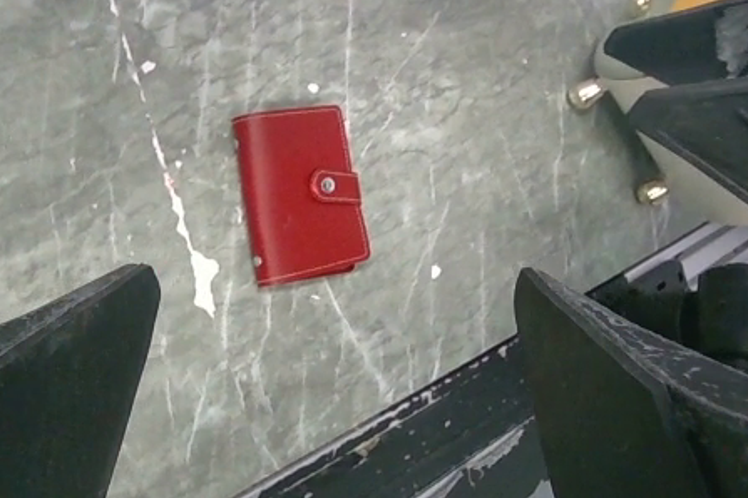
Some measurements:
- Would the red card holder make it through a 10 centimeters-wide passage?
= yes
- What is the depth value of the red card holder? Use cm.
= 41.2
